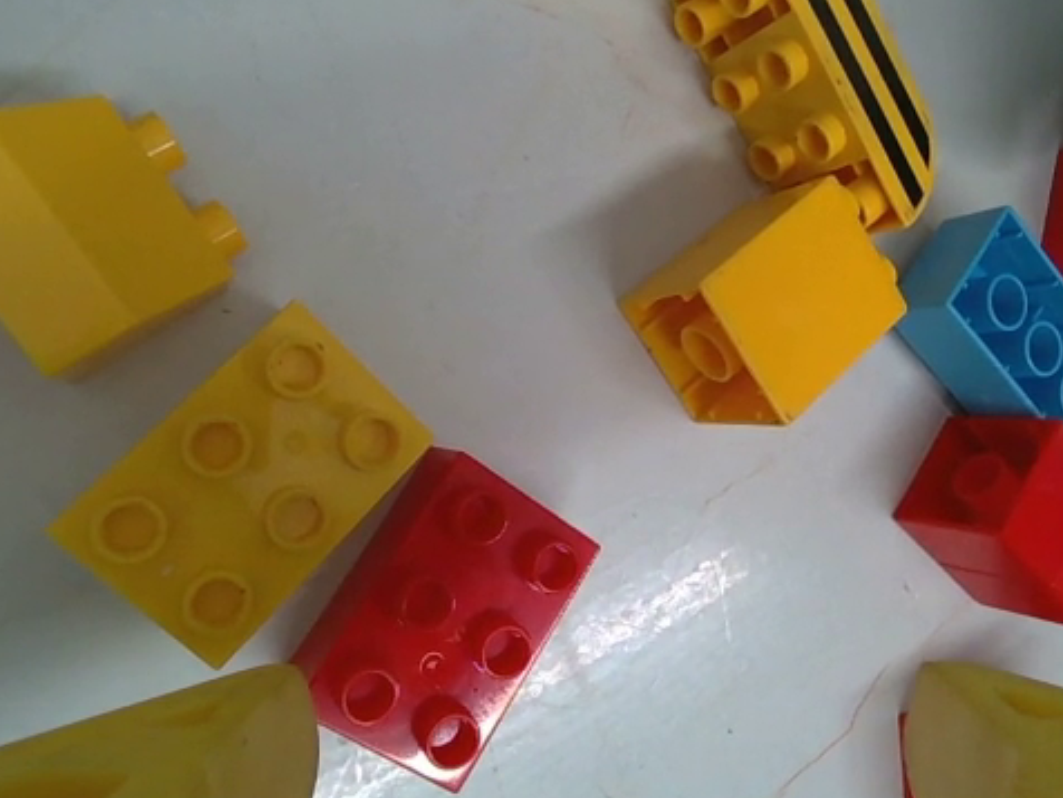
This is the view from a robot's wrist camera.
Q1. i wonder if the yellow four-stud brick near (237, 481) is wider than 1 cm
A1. yep

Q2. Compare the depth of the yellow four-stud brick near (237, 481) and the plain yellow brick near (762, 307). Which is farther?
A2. plain yellow brick

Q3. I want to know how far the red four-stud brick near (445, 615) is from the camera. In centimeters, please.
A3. 14.2

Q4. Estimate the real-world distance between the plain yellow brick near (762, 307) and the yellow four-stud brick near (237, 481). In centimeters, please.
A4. 9.2

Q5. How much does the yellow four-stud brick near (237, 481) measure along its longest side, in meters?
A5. 0.048

